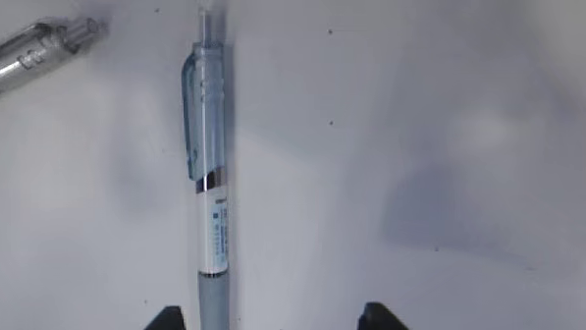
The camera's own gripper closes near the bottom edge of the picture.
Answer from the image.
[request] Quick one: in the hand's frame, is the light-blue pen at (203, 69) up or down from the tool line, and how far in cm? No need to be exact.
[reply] 5 centimeters up.
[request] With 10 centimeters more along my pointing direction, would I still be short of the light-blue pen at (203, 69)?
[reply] No.
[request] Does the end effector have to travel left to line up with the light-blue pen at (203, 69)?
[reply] Yes.
